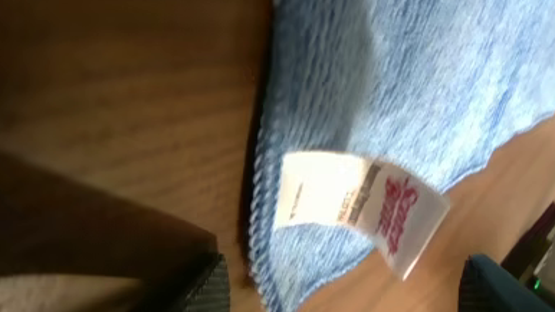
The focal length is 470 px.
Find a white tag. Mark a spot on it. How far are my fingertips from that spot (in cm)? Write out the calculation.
Where the fingertips would meet: pixel (334, 277), depth ≈ 9.5 cm
White tag: pixel (355, 191), depth ≈ 10.1 cm
Forward = object depth - fingertip depth = 10.1 - 9.5 = 0.6 cm
Right of the fingertips ≈ 0.5 cm
Down from the fingertips ≈ -1.6 cm
Total distance = sqrt(forward^2 + right^2 + down^2) = sqrt(0.6^2 + 0.5^2 + (-1.6)^2) = 1.8 cm
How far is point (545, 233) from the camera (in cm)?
59.4
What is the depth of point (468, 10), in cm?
13.4
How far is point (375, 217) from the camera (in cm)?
10.1
